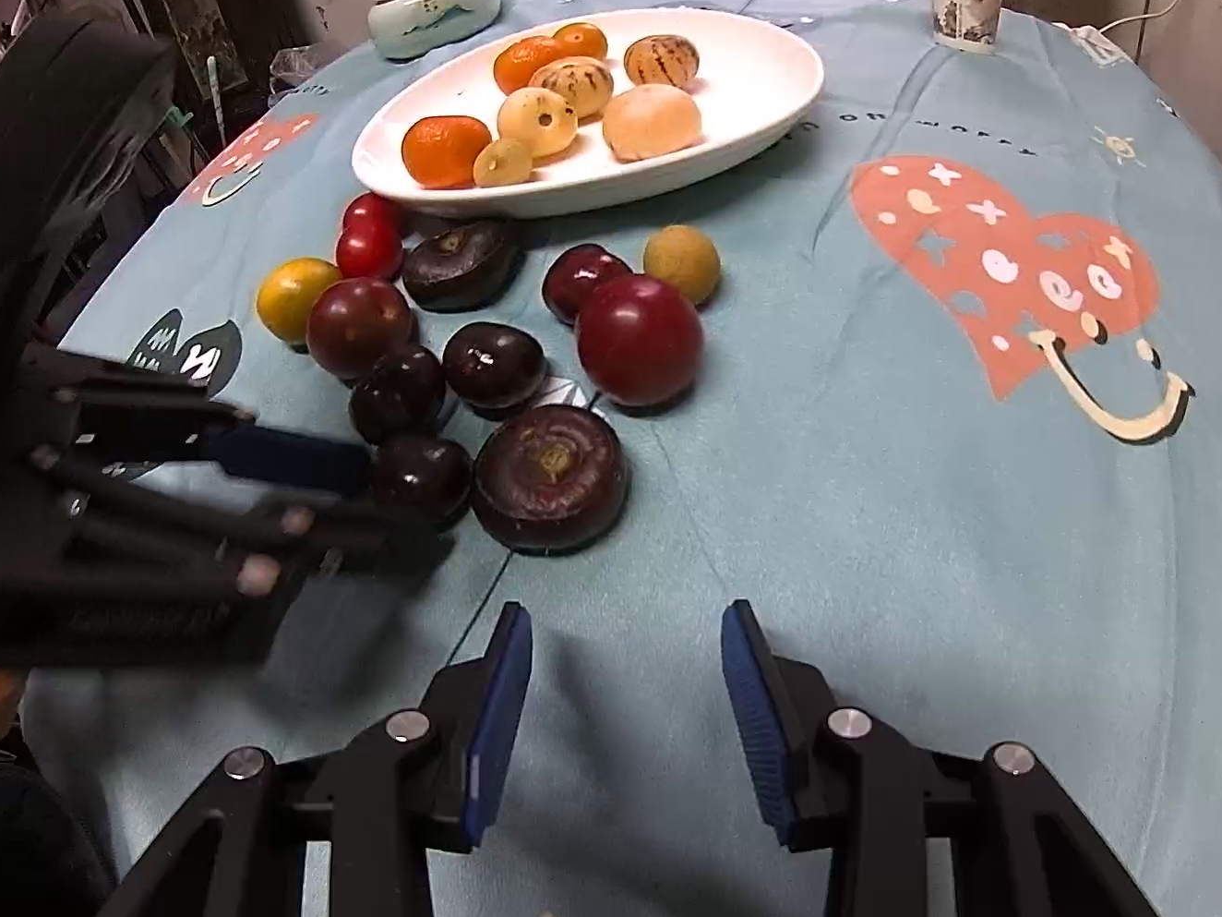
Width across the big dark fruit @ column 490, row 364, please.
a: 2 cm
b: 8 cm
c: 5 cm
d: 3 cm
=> d
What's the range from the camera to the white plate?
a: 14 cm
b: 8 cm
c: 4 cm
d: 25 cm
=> d
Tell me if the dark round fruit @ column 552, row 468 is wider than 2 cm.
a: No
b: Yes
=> b
